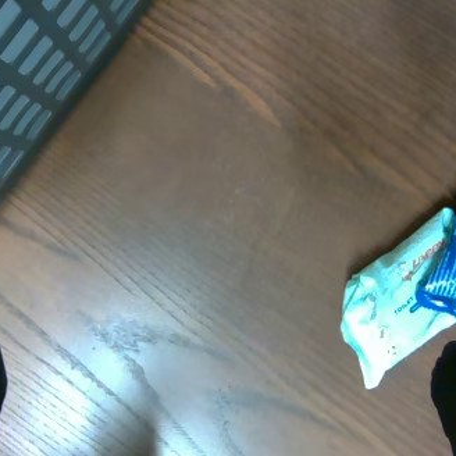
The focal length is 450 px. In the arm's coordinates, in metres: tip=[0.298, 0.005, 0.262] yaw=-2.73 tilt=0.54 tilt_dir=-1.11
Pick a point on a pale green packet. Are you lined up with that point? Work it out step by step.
Pale green packet: pixel (387, 326)
Spot straight below the gripper: (223, 277)
Offset right in the image ≈ 0.118 m
Offset up in the image ≈ -0.031 m
Image right, in the arm's axes = (cos(yaw), sin(yaw)) = (cos(-2.73), sin(-2.73)) = (-0.916, -0.400)
Image up, in the arm's axes = (-sin(yaw), cos(yaw)) = (0.400, -0.916)
Move = offset right × image right + offset up × image up = 0.118 × (-0.916, -0.400) + (-0.031) × (0.400, -0.916) = (-0.120, -0.019) m
Target = tip + move = (0.298, 0.005) + (-0.120, -0.019) = (0.178, -0.014) m
Distance to move = √((-0.120)² + (-0.019)²) = 0.121 m
Lined up (within 0.02 m)? 0.121 ≥ 0.02, so no
